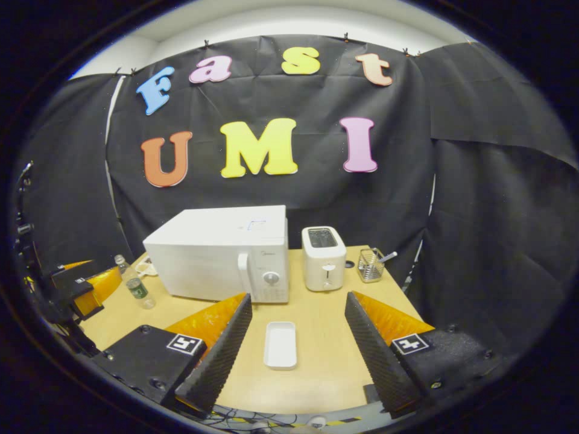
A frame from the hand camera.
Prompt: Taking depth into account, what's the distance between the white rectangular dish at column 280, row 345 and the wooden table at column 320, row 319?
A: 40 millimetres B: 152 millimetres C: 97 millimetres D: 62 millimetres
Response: B

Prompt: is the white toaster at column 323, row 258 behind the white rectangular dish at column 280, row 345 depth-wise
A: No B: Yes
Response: B

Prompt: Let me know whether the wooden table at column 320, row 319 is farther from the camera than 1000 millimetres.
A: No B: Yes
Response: A

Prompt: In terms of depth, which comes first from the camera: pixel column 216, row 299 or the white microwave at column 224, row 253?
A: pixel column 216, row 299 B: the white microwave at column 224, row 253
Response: B

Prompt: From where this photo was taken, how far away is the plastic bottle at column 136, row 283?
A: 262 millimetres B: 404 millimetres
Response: B

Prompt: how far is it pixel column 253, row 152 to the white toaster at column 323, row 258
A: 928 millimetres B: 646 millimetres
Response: B

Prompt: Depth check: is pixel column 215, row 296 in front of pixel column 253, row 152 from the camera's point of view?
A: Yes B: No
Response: A

